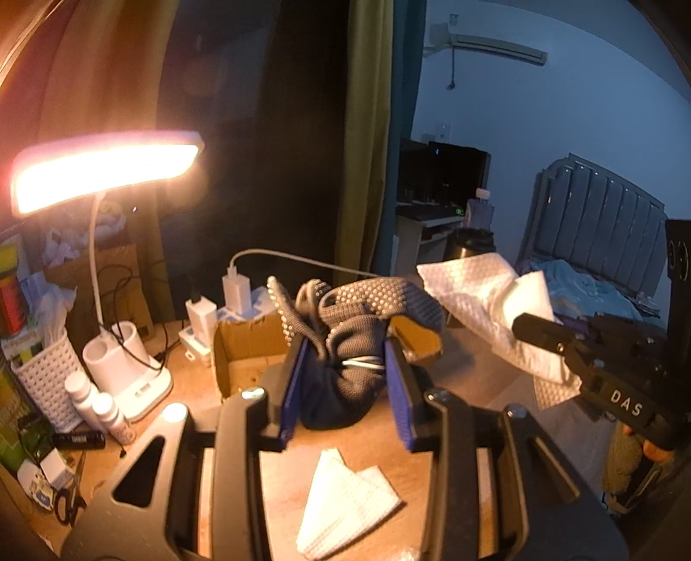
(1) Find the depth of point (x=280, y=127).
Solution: Point (x=280, y=127) sits about 776mm away.
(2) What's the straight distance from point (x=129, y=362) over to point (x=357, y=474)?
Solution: I'd say 299mm.
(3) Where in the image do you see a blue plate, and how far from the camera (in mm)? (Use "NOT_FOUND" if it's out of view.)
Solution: NOT_FOUND
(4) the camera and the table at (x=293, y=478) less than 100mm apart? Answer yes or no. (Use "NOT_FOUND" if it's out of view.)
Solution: no
